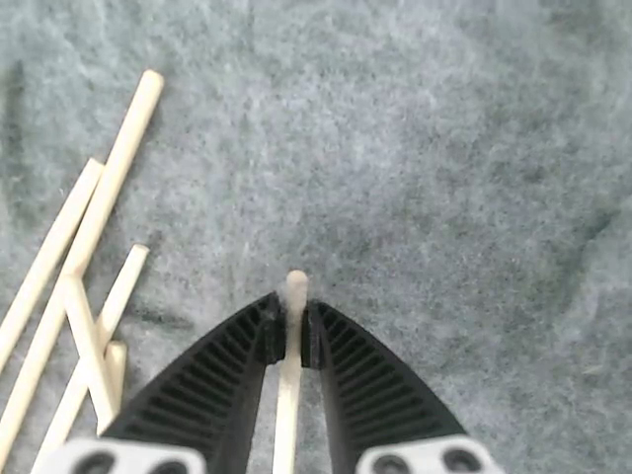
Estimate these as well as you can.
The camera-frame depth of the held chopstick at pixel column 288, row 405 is 13.3 cm.
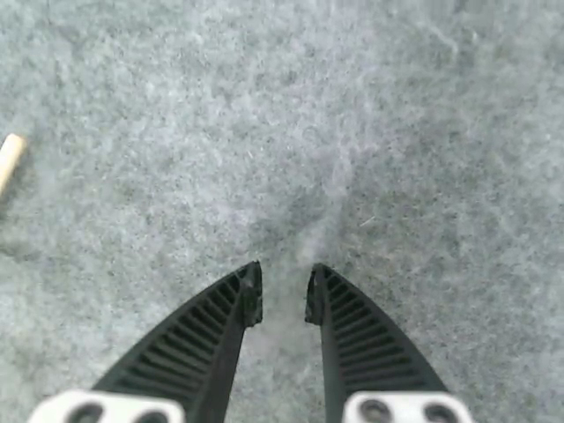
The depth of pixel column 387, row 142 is 13.5 cm.
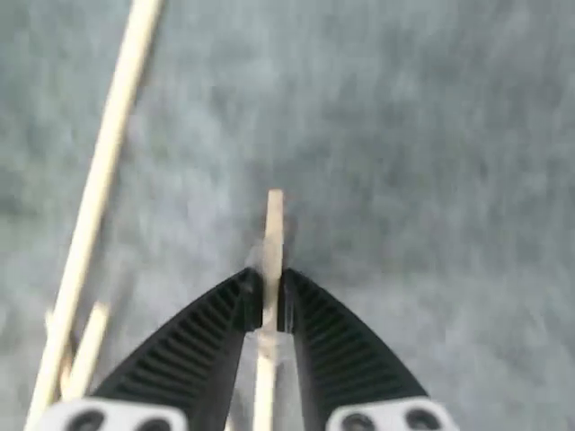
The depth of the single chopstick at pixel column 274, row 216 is 13.0 cm.
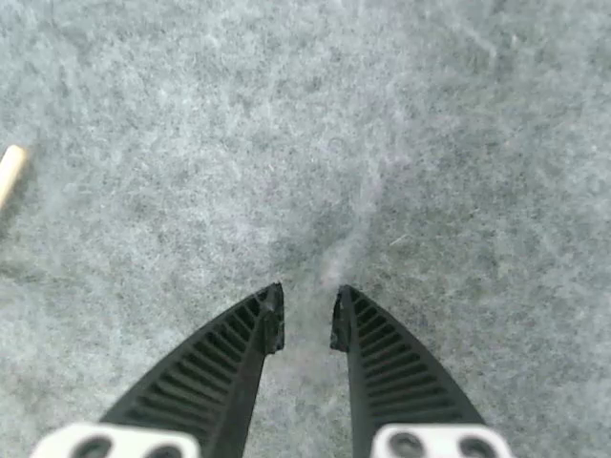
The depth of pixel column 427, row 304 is 13.5 cm.
